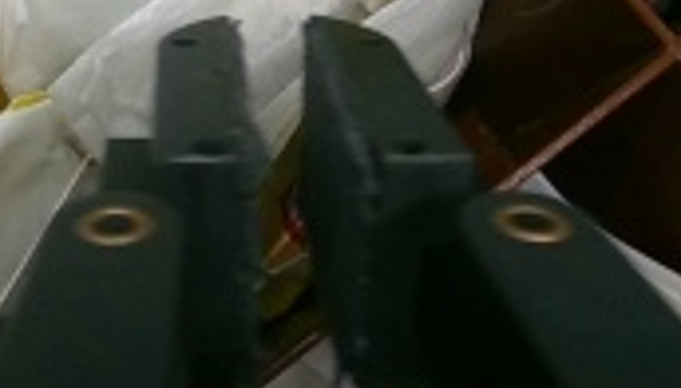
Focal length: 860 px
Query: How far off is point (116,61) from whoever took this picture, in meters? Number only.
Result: 0.110
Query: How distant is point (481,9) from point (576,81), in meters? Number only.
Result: 0.017
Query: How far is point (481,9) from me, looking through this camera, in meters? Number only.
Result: 0.126
